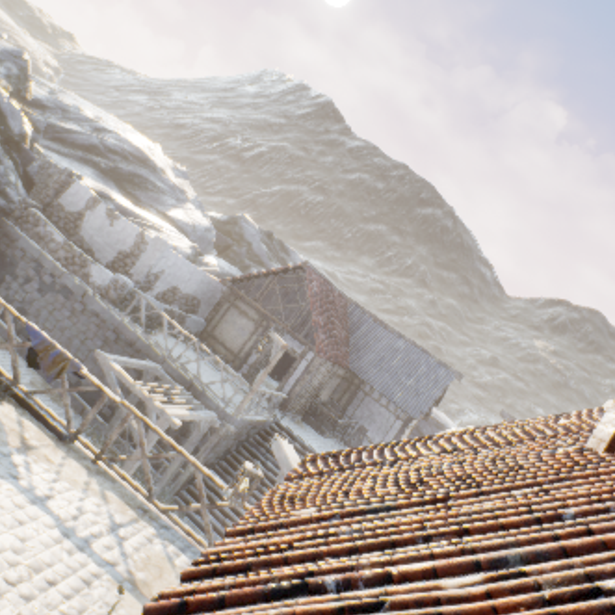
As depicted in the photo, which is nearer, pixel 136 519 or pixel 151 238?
pixel 136 519

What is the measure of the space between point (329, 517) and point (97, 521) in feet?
22.1

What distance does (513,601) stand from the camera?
258 cm

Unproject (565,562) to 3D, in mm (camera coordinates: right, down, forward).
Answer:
(1240, 1189, 2924)

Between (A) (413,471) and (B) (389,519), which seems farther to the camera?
(A) (413,471)

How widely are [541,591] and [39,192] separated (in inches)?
1156

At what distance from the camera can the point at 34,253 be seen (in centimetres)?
2523

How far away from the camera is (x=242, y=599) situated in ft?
11.1

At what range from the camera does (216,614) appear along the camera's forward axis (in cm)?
324

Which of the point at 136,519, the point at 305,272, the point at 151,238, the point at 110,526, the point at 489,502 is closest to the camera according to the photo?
the point at 489,502

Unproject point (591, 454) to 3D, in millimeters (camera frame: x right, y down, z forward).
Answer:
(2513, 1262, 5251)

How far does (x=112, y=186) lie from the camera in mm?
35808

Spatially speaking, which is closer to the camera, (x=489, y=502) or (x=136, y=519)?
(x=489, y=502)

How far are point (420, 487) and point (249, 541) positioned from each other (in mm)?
1443

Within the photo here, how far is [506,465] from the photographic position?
5.42 m

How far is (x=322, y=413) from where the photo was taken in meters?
30.7

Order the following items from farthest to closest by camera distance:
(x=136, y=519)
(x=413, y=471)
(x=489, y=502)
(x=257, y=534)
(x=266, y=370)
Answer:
(x=266, y=370)
(x=136, y=519)
(x=413, y=471)
(x=257, y=534)
(x=489, y=502)

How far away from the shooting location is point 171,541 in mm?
11261

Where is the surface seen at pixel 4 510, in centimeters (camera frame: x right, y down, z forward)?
(-414, 271, 910)

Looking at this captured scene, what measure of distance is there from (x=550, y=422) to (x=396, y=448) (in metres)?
1.98

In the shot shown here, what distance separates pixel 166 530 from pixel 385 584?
9085 millimetres

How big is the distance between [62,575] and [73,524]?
1.21 meters

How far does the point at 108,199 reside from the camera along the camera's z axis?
3260cm
